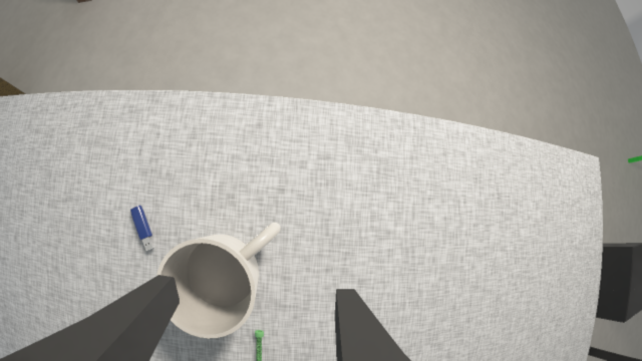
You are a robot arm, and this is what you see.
The z-distance from the camera to the spot at column 401, row 28 is 127.6 centimetres.
The depth of the spot at column 260, row 294 is 27.6 centimetres.
Looking through the camera, the bolt near column 259, row 344 is about 26.1 centimetres away.
Of the spot at column 312, row 17 and the mug near column 215, row 282, nearest the camera position is the mug near column 215, row 282.
Looking through the camera, the plug near column 141, row 227 is about 25.4 centimetres away.
The spot at column 169, row 326 is at a depth of 25.4 centimetres.
Along the camera's viewing axis, the spot at column 155, row 245 is 26.4 centimetres out.
The spot at column 6, row 155 is at a depth of 23.4 centimetres.
